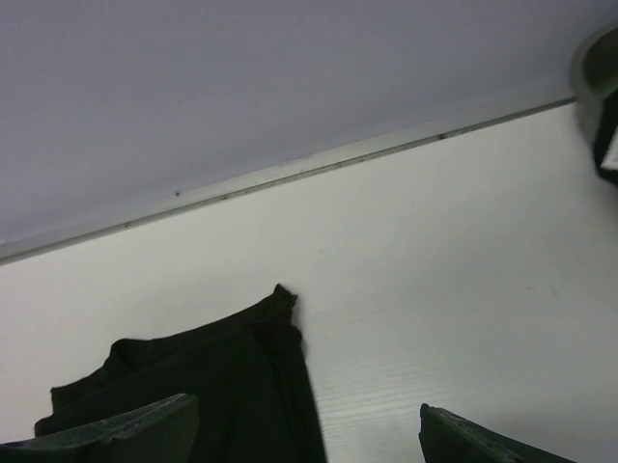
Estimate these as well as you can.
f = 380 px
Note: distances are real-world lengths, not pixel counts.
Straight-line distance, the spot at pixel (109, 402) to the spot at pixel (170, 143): 27 cm.
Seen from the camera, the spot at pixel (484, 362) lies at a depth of 28 cm.
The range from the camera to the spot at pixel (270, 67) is 35 cm.
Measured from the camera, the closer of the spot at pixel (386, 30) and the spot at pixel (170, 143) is the spot at pixel (386, 30).
